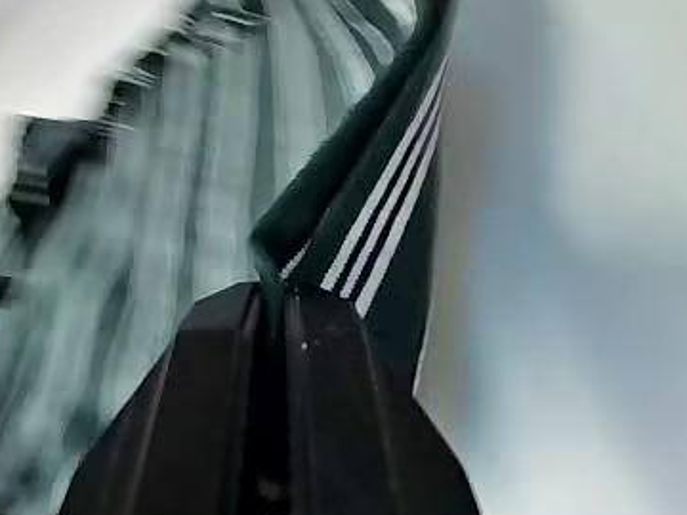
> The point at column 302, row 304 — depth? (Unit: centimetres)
7.9 cm
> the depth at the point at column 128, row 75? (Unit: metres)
0.370 m
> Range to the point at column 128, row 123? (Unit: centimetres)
33.7 cm
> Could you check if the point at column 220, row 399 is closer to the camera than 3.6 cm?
nope
